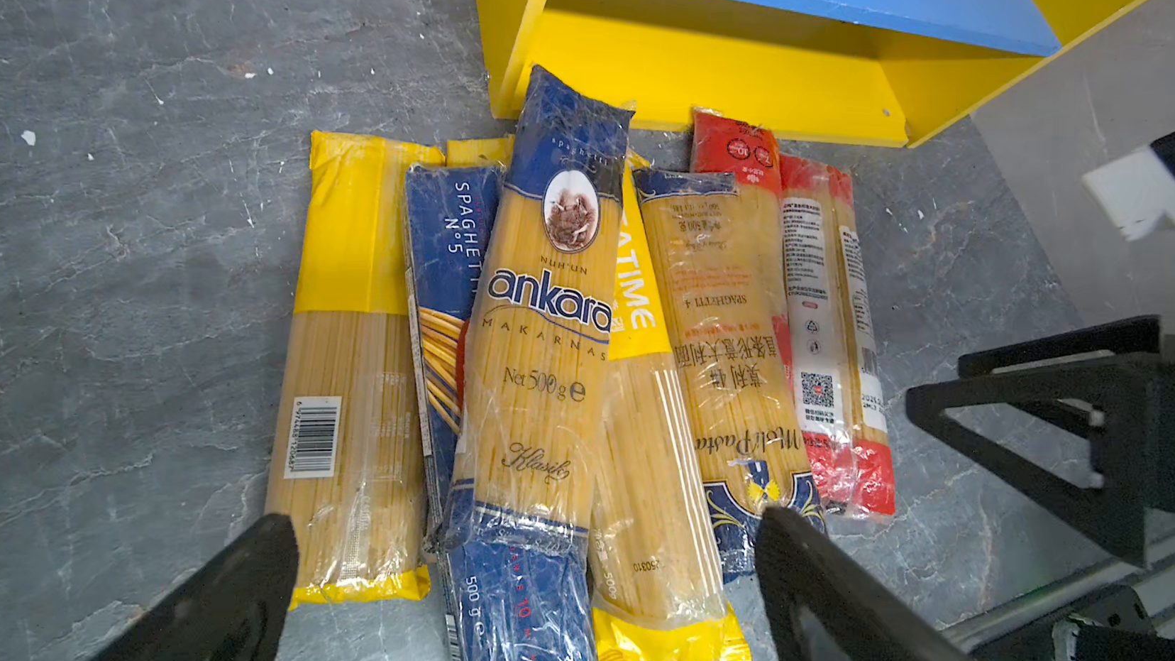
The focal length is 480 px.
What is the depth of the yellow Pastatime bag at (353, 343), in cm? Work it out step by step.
Real size ≈ 25.7 cm
Edge pixels: (345, 600), (361, 136)
Size in pixels = sqrt((361 - 345)^2 + (600 - 136)^2) = 464 px
Depth = focal length * real size / size in pixels = 480 * 25.7 / 464 = 26.6 cm
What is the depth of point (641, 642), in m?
0.237
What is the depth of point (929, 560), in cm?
36.6
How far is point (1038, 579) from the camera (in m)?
0.390
